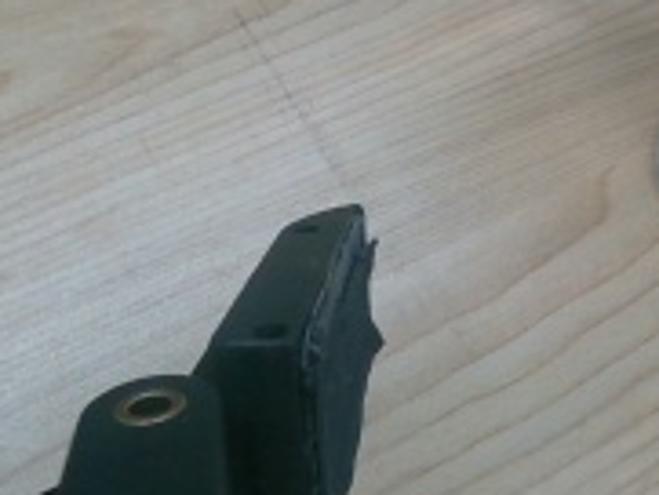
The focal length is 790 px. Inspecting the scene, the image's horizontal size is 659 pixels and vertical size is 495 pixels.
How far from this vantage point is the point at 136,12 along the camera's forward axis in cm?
23.5

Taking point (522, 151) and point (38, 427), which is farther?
point (522, 151)

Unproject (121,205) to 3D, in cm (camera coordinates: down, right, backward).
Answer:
(-1.0, -4.9, -20.9)

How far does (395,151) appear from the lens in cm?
21.9

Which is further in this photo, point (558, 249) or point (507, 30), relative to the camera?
point (507, 30)

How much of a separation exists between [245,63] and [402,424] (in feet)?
0.358

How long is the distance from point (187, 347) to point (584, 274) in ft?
0.336

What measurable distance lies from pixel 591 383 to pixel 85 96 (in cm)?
15.0

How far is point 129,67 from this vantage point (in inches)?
8.93

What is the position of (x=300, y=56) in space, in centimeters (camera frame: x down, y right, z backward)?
(-5.4, -0.7, -23.1)

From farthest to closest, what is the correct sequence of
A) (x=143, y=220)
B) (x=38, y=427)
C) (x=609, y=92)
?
1. (x=609, y=92)
2. (x=143, y=220)
3. (x=38, y=427)

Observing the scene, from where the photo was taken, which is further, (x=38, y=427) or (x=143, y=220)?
(x=143, y=220)

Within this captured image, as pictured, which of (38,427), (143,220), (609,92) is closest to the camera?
(38,427)

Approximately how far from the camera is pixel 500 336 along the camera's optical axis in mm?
196

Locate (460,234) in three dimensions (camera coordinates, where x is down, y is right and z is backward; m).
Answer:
(-0.003, 0.035, -0.209)

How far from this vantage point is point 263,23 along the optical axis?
0.236m

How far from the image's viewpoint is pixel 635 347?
19.6 centimetres

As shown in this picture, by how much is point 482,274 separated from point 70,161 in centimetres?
10.7

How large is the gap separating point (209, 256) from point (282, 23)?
7.6 cm

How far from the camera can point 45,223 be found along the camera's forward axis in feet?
0.675

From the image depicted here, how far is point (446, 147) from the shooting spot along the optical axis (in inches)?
8.69

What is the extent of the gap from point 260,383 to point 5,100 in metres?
0.164

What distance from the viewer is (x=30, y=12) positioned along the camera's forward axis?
0.763 ft
